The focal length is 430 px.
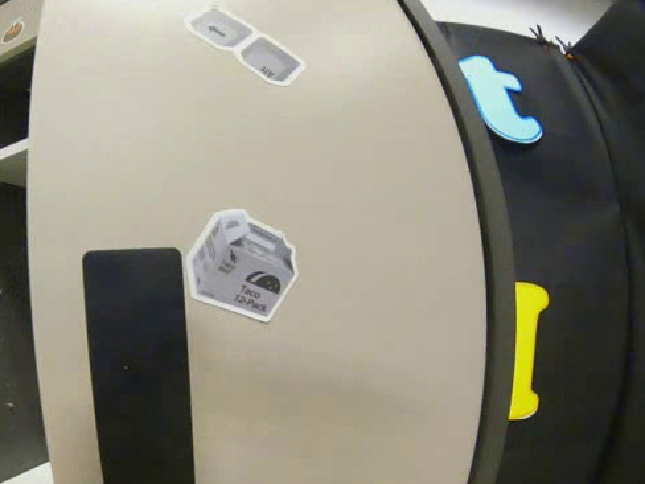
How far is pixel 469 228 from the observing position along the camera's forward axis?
0.253 meters

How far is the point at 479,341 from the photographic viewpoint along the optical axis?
0.798ft

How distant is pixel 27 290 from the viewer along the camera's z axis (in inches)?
17.70

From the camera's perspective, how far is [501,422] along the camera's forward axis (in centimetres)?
23.7

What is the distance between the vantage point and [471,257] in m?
0.249

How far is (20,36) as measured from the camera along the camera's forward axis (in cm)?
38.2

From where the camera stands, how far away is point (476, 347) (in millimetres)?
242

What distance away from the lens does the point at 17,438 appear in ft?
1.194

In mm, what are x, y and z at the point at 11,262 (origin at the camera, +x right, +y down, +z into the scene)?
(-388, 13, 430)

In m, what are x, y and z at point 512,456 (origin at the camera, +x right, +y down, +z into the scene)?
(0.459, 0.459, 0.743)

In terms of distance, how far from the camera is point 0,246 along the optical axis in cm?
41.7

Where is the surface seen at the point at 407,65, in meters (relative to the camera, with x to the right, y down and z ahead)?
(0.069, -0.137, 0.265)
